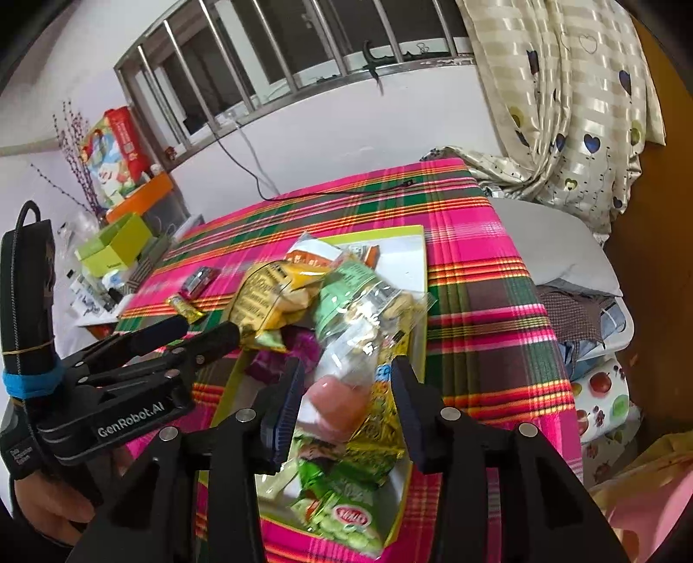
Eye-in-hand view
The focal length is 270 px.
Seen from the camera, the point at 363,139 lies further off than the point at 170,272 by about 8.8 centimetres.
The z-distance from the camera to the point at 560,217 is 48.0 centimetres.
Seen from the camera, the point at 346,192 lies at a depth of 46.5 centimetres.
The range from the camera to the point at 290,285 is 18.7 centimetres.
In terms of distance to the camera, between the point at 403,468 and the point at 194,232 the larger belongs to the point at 194,232.
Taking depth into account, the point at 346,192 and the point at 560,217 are 52.9 centimetres apart.
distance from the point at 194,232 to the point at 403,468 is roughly 75.2 centimetres
